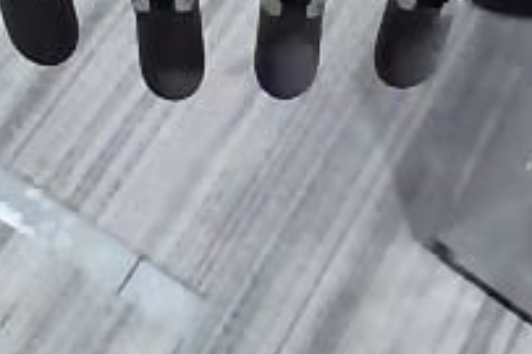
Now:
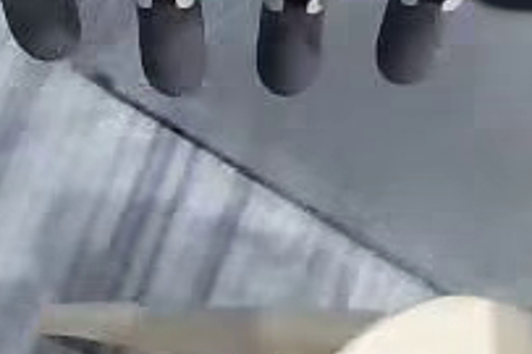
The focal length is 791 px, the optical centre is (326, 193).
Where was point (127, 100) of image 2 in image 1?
[460, 270]
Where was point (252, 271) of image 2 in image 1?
out of view
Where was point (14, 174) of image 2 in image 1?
[352, 330]
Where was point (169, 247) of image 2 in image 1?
out of view
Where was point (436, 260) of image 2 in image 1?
out of view
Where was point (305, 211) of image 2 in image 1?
out of view
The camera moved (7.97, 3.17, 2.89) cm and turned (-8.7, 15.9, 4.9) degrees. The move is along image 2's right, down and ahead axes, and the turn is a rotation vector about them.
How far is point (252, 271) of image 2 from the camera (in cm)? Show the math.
Match in image 1: out of view, so can't triangulate
Depth ≈ 65.8 cm
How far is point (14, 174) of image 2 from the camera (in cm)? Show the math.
Match in image 1: (352, 330)
Lens distortion: small
With the camera's turn undone = (352, 330) rotated by (8.7, -15.9, -4.9) degrees = (136, 217)
Shift in x = 136 − 14 = 122 px
Pixels from centre = 136 − 326 = -190 px
Depth = (focal length × move right − pixels from centre × move ahead) / shift = (791 × 7.97 − (-190) × 2.89) / 122 = (6304.27 − (-549.1)) / 122 = 6853.37 / 122 = 56.2 cm
